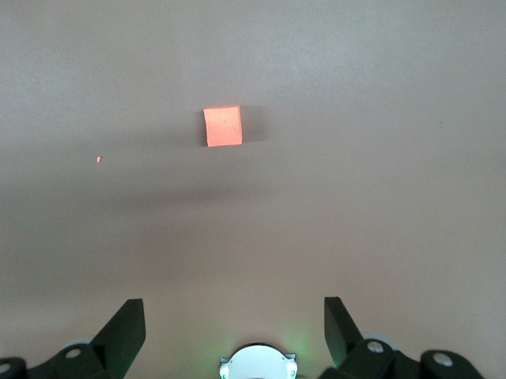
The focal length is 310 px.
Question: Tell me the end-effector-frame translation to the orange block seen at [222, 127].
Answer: 4.0 cm left, then 12.4 cm up, then 36.4 cm forward.

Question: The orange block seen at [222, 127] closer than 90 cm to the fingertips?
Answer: Yes.

